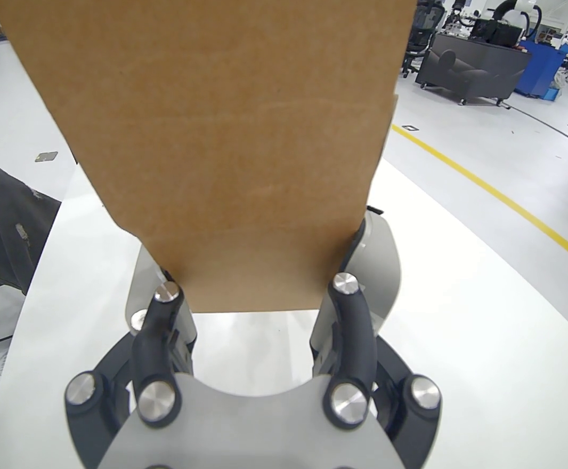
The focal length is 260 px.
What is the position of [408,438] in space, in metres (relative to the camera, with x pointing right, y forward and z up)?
(0.032, 0.066, -0.052)

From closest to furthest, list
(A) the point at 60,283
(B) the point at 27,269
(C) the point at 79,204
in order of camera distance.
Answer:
(A) the point at 60,283 < (C) the point at 79,204 < (B) the point at 27,269

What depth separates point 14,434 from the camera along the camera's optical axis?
0.178m

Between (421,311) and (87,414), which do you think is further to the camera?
(421,311)

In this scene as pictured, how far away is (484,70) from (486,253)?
370.8 cm

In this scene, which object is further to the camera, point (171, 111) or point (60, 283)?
point (60, 283)

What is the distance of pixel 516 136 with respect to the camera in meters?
2.527

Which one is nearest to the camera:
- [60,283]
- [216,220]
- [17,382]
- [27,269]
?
[216,220]

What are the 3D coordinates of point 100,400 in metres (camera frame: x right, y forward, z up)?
(-0.052, 0.066, -0.047)

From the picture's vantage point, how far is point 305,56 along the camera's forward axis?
5.0 cm

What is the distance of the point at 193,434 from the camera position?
2.06 inches

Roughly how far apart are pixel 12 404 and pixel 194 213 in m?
0.292

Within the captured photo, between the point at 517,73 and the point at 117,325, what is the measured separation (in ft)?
15.149

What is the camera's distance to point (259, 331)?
266mm

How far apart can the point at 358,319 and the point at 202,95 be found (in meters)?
0.072

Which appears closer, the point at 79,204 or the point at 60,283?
the point at 60,283

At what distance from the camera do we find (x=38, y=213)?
424 millimetres

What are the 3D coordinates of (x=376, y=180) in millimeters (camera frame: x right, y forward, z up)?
(164, 474, 98)

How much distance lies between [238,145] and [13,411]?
0.315 meters

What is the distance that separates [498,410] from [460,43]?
404.7 centimetres

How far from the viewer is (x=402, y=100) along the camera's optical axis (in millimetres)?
2975

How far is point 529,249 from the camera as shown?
1.347 m

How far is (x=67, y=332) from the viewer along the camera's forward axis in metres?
0.242
